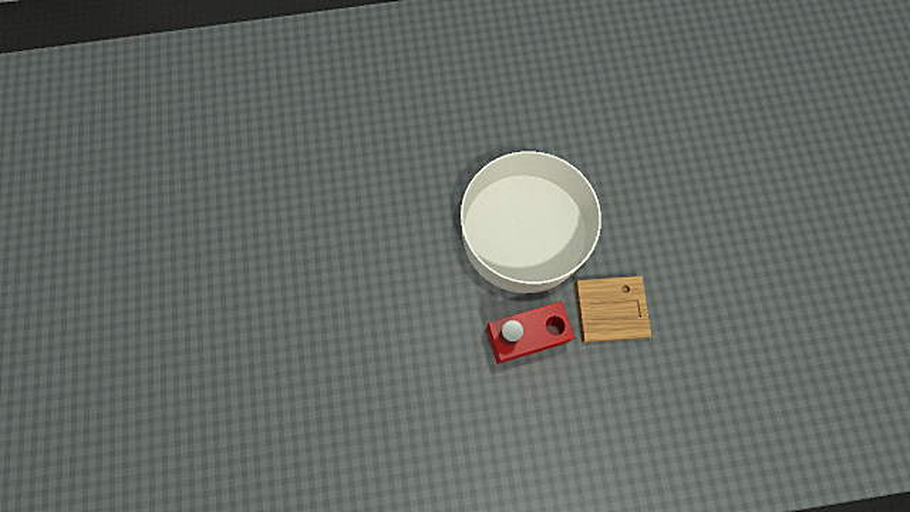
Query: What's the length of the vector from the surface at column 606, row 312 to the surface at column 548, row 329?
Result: around 7.2cm
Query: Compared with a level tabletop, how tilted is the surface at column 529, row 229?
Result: around 0°
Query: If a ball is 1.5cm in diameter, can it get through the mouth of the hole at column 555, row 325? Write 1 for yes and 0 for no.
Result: 1
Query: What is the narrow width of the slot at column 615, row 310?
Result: around 2.0cm
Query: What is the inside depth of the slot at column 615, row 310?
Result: around 0.5cm
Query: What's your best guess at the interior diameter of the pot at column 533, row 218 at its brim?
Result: around 15.2cm
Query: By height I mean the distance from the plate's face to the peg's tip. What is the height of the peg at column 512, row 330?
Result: around 4.1cm
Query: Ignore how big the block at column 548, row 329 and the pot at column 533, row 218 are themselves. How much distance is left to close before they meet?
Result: around 2.2cm
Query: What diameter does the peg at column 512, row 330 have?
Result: around 2.1cm
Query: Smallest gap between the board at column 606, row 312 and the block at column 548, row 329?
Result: around 1.8cm
